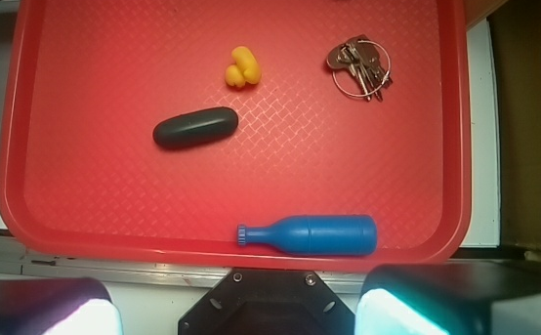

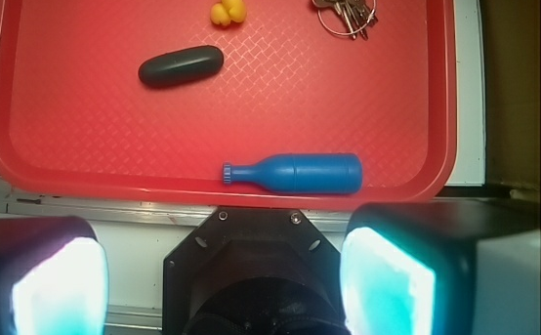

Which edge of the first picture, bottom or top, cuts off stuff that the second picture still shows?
Bottom.
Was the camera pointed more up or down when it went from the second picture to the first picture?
Up.
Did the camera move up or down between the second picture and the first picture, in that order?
Up.
